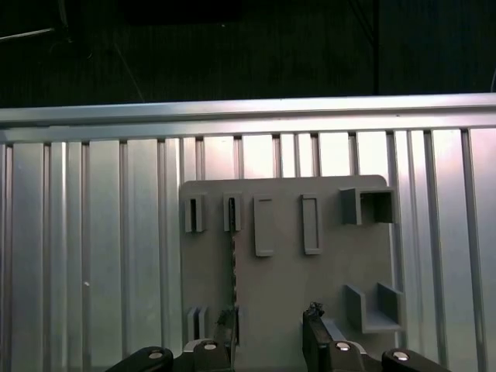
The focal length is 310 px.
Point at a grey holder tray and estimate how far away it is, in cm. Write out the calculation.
Location: (312, 235)
Opposite edges: (183, 277), (390, 271)
Size in the image = sqrt((390 - 183)**2 + (277 - 271)**2) = 207 px
True size ~ 20.6 cm
Depth = focal length * true size / size in the image = 310 * 20.6 / 207 = 30.9 cm
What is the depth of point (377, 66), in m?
1.101
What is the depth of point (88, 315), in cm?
30.6
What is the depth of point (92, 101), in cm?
111.2
